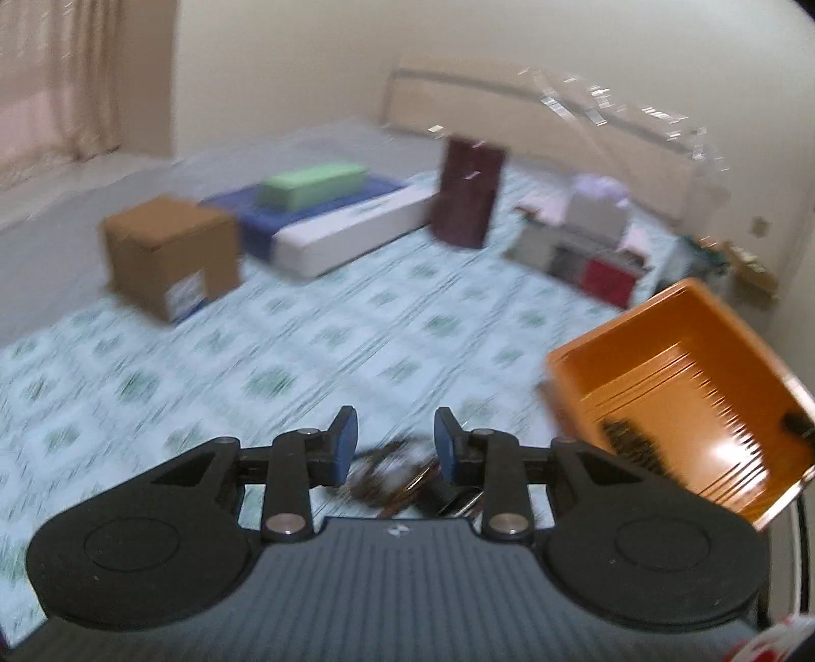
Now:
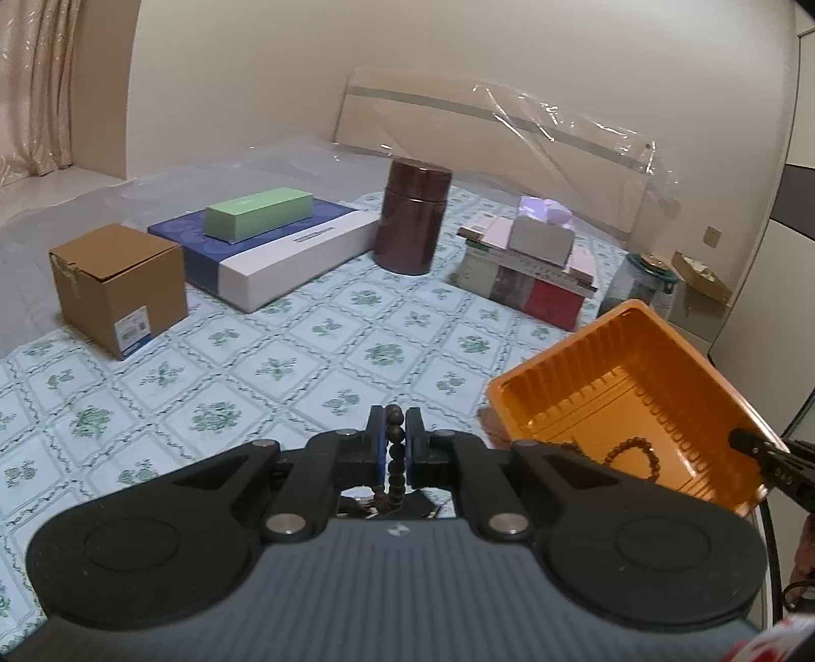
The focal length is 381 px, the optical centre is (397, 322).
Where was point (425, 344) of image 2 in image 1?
[482, 317]
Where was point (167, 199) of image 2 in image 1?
[216, 178]
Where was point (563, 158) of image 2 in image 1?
[612, 141]
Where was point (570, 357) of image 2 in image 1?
[626, 334]
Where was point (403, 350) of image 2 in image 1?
[460, 322]
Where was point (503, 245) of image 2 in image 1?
[557, 224]
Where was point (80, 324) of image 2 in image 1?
[131, 292]
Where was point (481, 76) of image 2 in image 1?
[528, 58]
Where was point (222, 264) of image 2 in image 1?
[276, 235]
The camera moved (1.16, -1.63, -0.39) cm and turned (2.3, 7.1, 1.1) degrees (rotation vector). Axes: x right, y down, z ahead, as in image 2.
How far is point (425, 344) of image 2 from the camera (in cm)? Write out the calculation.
In image 1: (482, 317)
Lens distortion: small
Corrected for the turn = (482, 317) rotated by (-2.3, -7.1, -1.1) degrees = (434, 331)
Parallax in y = 331 − 344 = -13 px
Pixels from centre = 331 − 322 = 9 px
Depth = (focal length × move down − pixels from centre × move ahead) / parallax = (381 × (-1.63) − 9 × (-0.39)) / (-13) = (-621.03 − (-3.51)) / (-13) = -617.52 / (-13) = 47.5 cm
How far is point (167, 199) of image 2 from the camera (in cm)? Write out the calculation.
In image 1: (216, 178)
Lens distortion: too large to triangulate
Estimated depth ≈ 79.4 cm
